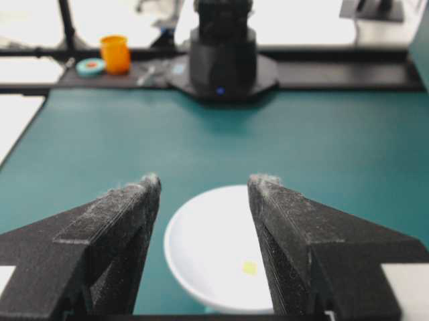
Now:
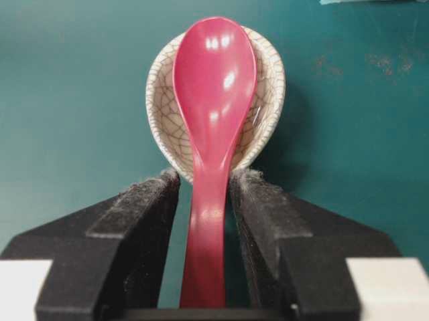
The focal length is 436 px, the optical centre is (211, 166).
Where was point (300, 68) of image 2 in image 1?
out of view
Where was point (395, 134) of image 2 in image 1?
out of view
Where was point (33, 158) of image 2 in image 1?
out of view
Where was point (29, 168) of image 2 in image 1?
out of view
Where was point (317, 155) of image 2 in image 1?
out of view
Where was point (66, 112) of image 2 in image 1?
out of view
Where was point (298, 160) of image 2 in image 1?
out of view
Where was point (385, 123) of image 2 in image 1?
out of view
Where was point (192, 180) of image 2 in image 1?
out of view
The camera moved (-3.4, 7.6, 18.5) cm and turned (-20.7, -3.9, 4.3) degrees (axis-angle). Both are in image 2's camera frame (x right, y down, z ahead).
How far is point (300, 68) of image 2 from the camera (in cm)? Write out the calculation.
Match in image 1: out of view, so can't triangulate
Estimated depth ≈ 23.7 cm
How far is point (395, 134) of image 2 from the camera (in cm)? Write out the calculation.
Match in image 1: out of view, so can't triangulate
Estimated depth ≈ 20.8 cm
